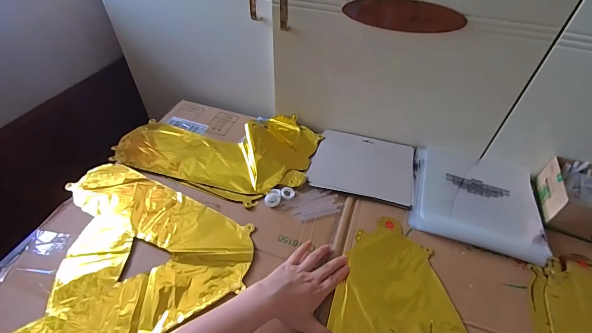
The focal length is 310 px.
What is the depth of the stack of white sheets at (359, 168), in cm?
63.7
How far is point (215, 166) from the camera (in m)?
0.651
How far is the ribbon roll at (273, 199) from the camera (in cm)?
57.2
